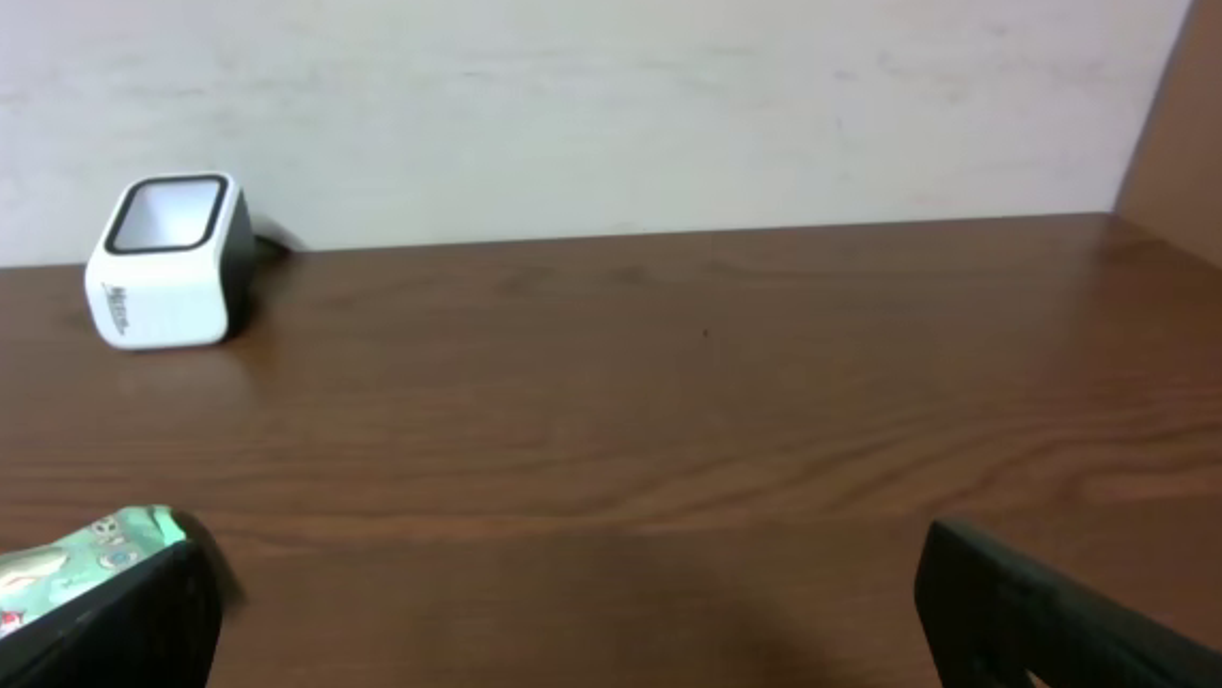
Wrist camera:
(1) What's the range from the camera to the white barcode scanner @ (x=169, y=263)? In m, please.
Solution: About 0.437 m
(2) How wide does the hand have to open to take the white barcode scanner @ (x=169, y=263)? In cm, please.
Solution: About 10.8 cm
